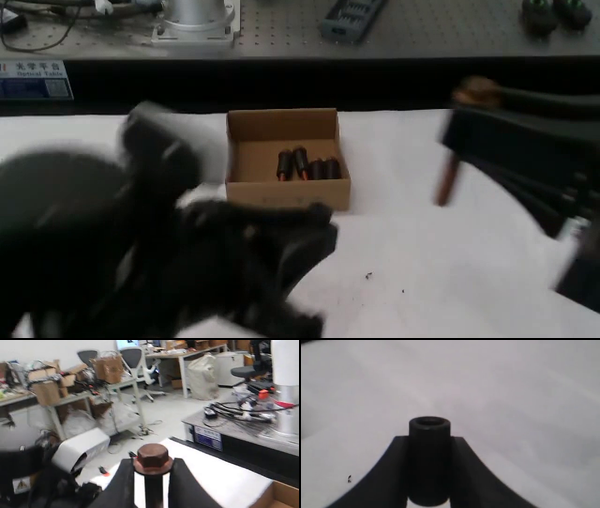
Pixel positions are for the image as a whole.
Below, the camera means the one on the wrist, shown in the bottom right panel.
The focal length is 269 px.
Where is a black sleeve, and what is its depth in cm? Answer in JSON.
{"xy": [429, 458], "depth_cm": 10.6}
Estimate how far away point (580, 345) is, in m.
0.626
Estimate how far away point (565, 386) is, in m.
0.644
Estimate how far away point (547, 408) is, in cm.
55.6
